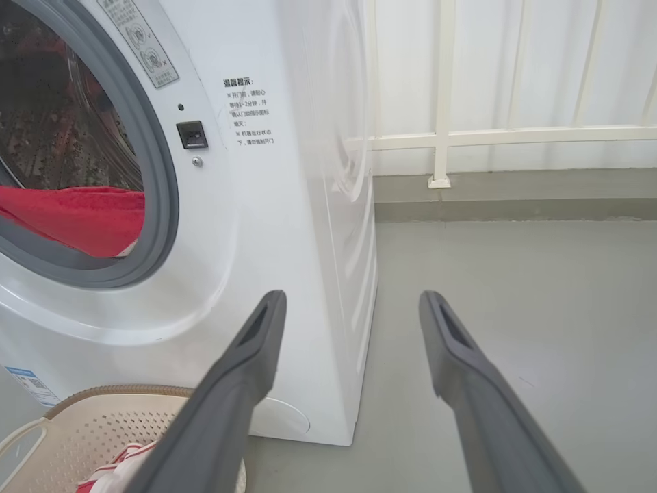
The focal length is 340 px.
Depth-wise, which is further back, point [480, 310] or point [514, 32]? point [514, 32]
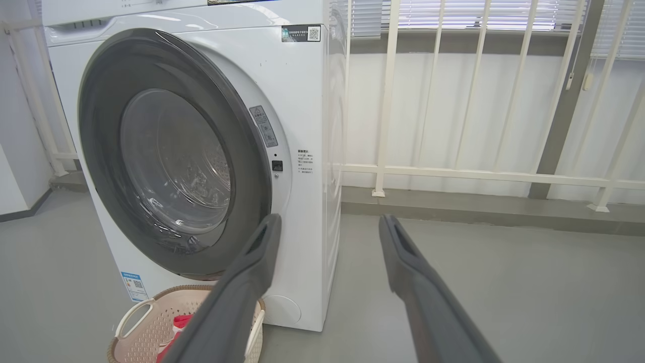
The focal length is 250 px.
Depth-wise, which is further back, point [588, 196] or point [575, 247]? point [588, 196]
